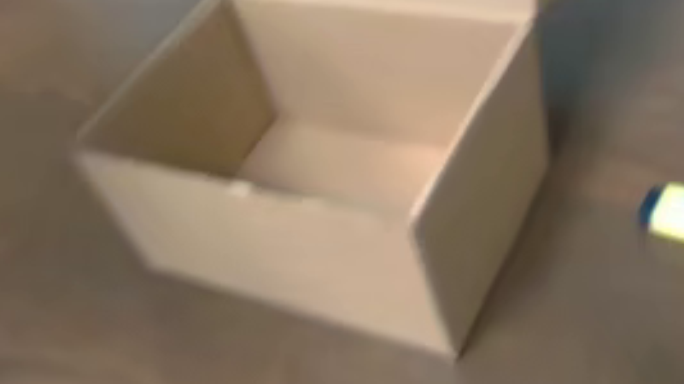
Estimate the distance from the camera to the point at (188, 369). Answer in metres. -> 0.431 m
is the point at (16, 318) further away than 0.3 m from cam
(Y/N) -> Y
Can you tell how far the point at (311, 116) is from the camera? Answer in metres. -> 0.529 m
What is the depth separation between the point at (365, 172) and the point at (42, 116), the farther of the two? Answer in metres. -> 0.136 m
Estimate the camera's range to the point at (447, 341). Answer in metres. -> 0.380 m
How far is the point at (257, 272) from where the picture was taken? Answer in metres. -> 0.421 m
